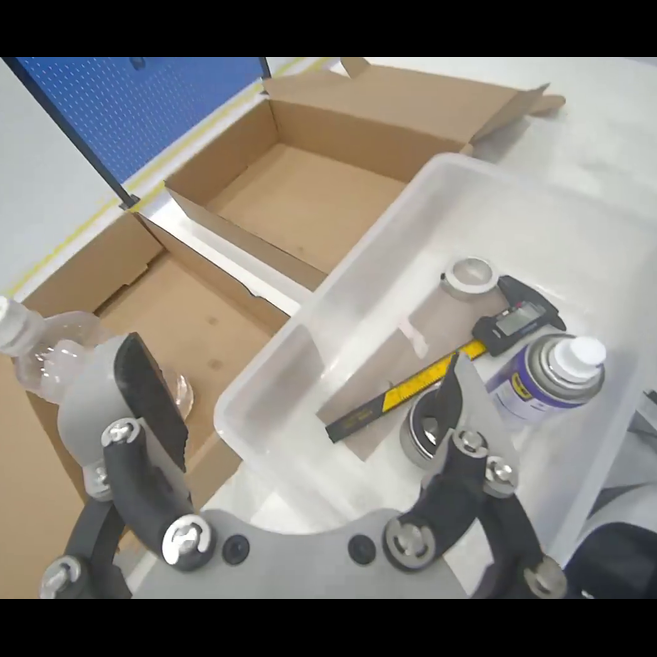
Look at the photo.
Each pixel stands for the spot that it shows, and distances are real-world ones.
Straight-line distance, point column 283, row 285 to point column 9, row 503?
34.7 cm.
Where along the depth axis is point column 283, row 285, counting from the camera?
35.4 cm.
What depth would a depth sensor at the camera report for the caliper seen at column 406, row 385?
27.1 cm.
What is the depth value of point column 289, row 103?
43.6 cm.
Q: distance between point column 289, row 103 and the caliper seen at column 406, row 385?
43.5 cm.
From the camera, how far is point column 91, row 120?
160.3 cm.
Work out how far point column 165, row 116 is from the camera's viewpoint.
191.0 cm.
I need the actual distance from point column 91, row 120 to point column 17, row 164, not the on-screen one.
49.3 cm.
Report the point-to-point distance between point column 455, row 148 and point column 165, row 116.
235.4 cm.
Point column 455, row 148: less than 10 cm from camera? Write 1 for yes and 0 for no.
0
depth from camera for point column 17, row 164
142.2 cm.
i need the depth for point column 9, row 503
22.6 cm.
